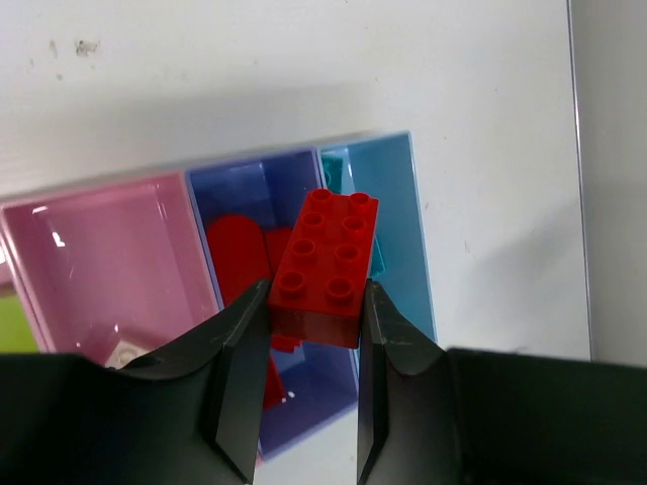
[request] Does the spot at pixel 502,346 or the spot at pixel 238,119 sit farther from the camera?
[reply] The spot at pixel 502,346
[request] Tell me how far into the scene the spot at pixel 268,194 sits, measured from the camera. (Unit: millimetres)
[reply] ~285 mm
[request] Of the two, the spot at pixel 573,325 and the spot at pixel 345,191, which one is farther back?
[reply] The spot at pixel 573,325
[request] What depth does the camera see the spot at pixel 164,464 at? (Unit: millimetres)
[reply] ~63 mm
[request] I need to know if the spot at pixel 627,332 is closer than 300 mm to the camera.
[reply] No
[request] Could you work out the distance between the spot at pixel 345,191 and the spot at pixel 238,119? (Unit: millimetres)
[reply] ~99 mm
